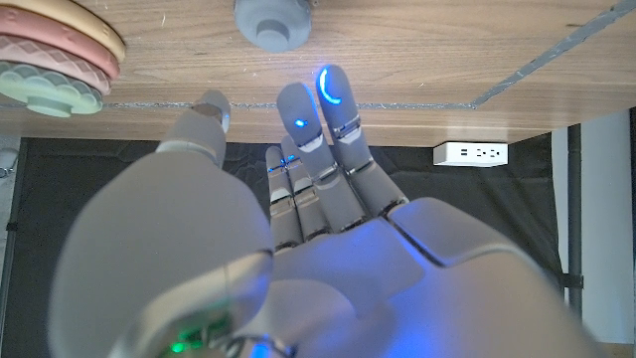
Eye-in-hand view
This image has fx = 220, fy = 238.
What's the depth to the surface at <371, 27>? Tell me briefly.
19.2 cm, roughly.
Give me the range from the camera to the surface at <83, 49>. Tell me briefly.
Looks like 18.7 cm.
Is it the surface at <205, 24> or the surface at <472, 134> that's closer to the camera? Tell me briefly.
The surface at <205, 24>, I think.
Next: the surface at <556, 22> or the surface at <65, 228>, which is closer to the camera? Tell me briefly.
It looks like the surface at <556, 22> is nearer.
